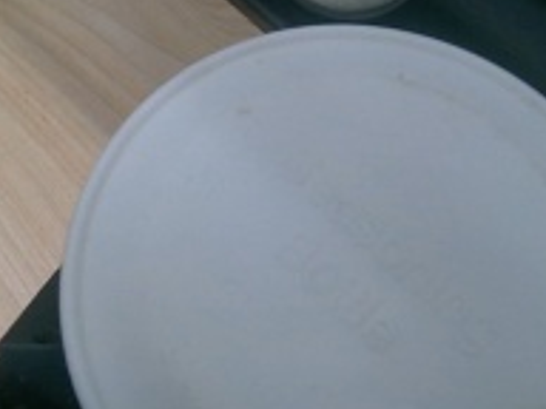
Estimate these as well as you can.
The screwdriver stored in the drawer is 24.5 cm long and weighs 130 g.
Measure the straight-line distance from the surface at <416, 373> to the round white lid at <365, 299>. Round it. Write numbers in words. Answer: One centimetre.
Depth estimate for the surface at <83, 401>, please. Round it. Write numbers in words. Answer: Seven centimetres.
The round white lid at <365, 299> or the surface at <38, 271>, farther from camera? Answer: The surface at <38, 271>.
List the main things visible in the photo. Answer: round white lid-like disc, dark object, wood-grain surface
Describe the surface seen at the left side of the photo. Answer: light brown wood-grain surface
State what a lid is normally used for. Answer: covering a container
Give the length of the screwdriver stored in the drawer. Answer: 24.5 cm
